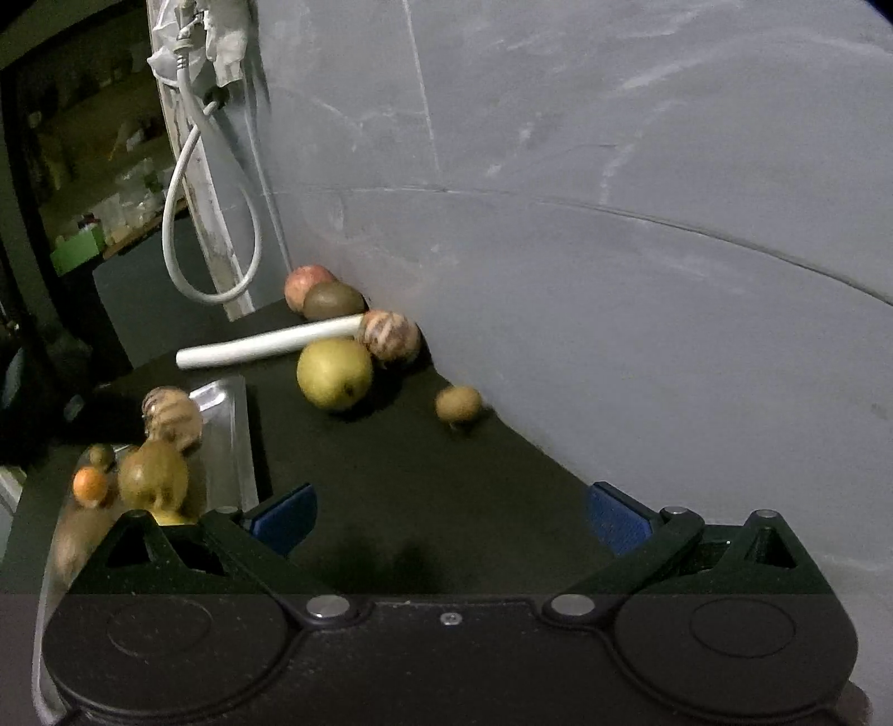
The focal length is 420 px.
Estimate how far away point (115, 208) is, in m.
1.272
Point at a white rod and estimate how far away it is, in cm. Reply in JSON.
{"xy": [268, 347], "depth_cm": 37.8}
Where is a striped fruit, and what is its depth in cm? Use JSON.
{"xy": [391, 337], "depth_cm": 30.1}
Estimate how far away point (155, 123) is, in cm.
120.4
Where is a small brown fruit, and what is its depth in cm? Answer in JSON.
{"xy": [458, 404], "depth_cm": 25.5}
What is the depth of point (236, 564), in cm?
6.7
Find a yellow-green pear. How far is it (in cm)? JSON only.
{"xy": [334, 373], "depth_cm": 26.7}
